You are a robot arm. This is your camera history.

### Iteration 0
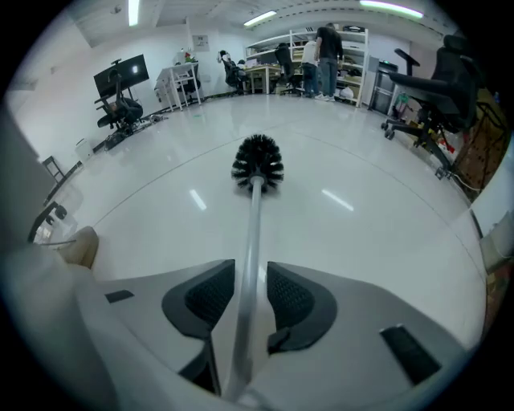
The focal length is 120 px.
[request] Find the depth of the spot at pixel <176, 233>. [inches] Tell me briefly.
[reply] It's roughly 5.8 in from the lens.
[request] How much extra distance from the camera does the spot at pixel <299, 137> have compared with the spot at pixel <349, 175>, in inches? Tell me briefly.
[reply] 5.3 in farther.
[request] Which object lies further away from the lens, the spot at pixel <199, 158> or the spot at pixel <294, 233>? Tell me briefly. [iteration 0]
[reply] The spot at pixel <199, 158> is further away.

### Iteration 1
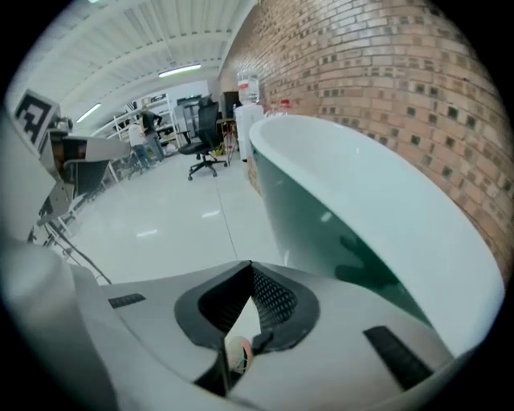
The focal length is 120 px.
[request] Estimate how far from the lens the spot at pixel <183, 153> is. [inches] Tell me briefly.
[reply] That's 57.0 in.
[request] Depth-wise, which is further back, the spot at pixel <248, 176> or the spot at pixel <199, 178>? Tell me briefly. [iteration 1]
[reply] It's the spot at pixel <199, 178>.
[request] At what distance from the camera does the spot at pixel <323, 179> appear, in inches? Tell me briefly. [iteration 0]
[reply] Roughly 8.4 in from the viewpoint.
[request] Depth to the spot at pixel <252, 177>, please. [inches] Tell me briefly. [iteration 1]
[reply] It's about 51.1 in away.
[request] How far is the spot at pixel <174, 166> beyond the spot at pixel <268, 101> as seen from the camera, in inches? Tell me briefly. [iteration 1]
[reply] Depth difference is 45.9 in.
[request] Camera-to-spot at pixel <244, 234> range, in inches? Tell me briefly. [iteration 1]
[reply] Looks like 31.9 in.
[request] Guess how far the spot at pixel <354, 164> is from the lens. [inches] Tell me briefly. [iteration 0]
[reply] The spot at pixel <354, 164> sits about 9.8 in away.
